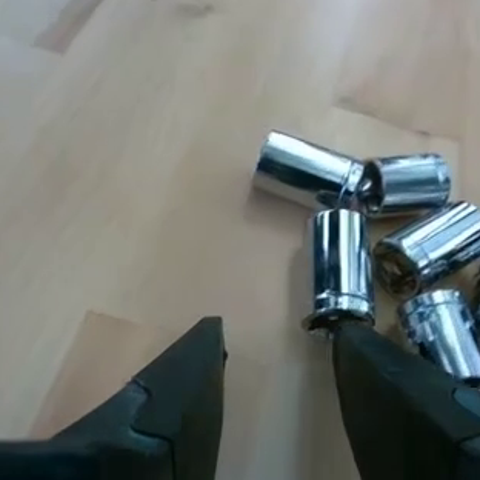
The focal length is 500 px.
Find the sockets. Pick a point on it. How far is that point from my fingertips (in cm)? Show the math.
Where the fingertips would meet: at (281, 337), depth ≈ 11.0 cm
Sockets: at (417, 262), depth ≈ 11.9 cm
Ahead = object depth - fingertip depth = 11.9 - 11.0 = 0.9 cm
Right of the fingertips ≈ 3.4 cm
Down from the fingertips ≈ -1.6 cm
Distance = sqrt(ahead^2 + right^2 + down^2) = sqrt(0.9^2 + 3.4^2 + (-1.6)^2) = 3.9 cm
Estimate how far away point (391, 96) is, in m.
0.171
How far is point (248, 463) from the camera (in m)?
0.103
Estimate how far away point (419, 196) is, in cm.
13.2
